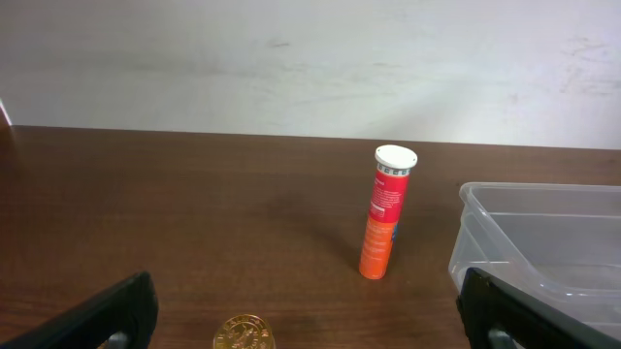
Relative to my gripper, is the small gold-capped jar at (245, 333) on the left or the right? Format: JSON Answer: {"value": "left"}
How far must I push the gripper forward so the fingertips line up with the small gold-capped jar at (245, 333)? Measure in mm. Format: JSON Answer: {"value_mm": 102}
